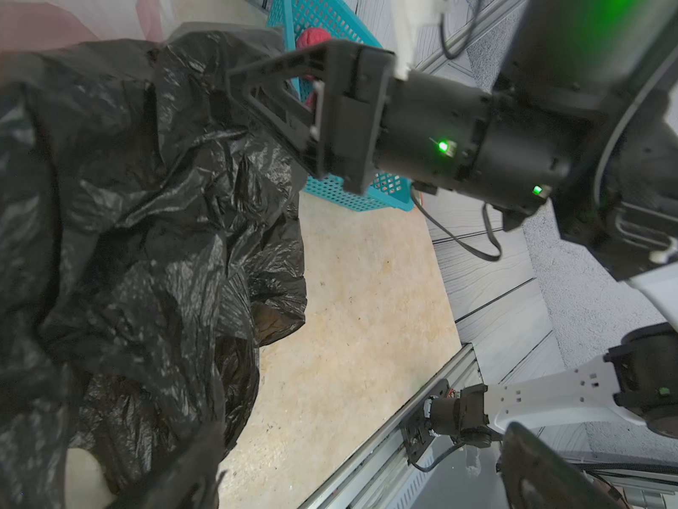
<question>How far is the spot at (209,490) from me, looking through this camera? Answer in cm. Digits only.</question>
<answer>8.6</answer>
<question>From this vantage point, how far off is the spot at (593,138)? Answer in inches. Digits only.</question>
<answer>5.2</answer>
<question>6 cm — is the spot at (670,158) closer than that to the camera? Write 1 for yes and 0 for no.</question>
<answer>0</answer>
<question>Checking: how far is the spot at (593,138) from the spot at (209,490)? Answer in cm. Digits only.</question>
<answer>20.5</answer>
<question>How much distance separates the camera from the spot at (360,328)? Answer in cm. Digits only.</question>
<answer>48.7</answer>
